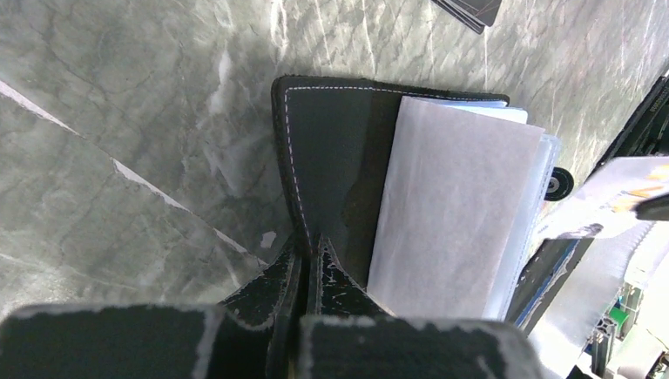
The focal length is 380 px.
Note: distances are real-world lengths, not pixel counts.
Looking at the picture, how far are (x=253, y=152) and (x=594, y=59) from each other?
0.27 metres

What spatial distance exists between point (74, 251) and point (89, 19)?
0.06 metres

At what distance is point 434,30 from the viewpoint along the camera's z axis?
6.36 inches

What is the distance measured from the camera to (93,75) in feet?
0.30

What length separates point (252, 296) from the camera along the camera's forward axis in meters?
0.08

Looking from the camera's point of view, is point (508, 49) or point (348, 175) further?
point (508, 49)

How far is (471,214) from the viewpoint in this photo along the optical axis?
0.14 meters

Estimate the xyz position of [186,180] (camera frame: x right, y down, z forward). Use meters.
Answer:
(-0.047, -0.003, 0.118)

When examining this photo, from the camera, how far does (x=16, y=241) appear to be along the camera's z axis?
0.10m

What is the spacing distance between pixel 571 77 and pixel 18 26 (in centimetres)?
29.3

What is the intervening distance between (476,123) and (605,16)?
20.4cm

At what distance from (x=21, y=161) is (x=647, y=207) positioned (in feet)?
0.80

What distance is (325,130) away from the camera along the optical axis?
5.36 inches

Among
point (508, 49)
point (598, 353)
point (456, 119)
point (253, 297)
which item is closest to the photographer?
point (253, 297)

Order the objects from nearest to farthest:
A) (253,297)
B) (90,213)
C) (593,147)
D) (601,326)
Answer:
1. (253,297)
2. (90,213)
3. (593,147)
4. (601,326)

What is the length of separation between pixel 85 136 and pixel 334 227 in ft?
0.30

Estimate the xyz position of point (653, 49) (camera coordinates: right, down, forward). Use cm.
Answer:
(28.3, -12.4, 33.9)

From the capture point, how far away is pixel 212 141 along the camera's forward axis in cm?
11.9

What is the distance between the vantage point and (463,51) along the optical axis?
0.586 feet

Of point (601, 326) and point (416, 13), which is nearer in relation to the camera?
point (416, 13)

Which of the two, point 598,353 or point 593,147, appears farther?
point 598,353

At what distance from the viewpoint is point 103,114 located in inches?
3.82

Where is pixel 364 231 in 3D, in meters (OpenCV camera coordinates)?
(0.013, 0.019, 0.169)
